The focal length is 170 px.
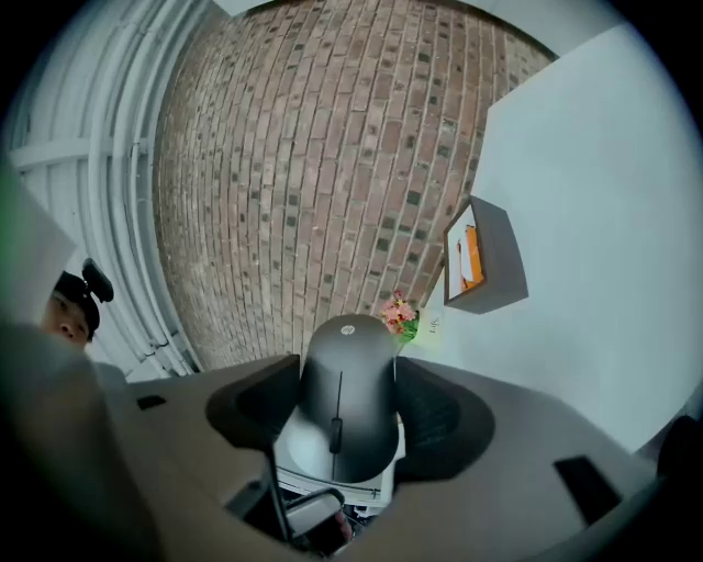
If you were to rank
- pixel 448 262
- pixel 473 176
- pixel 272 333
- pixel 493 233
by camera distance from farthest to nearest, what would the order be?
pixel 272 333 → pixel 473 176 → pixel 448 262 → pixel 493 233

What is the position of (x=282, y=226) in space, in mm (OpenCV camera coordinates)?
(-267, -203, 614)

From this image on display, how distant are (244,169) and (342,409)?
818mm

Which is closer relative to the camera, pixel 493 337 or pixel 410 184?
pixel 493 337

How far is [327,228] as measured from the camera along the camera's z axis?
1.931 feet

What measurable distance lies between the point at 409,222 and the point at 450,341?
39.5 centimetres

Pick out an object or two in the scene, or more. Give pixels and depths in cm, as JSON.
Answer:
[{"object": "black computer mouse", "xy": [349, 395], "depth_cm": 7.2}]

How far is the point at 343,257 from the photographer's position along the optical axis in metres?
0.622

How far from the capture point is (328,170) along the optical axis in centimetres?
50.5

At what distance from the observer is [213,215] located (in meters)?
0.647

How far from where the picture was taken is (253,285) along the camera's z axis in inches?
30.07

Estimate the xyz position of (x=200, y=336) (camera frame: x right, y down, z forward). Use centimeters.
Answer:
(-136.9, 53.8, 115.9)

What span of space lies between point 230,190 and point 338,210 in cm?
51.2

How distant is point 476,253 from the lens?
0.864 ft

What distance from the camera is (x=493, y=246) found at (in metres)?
0.221

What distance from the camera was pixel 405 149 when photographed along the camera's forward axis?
438 millimetres

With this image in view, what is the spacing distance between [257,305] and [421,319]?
0.791 metres

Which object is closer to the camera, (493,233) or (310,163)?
(493,233)
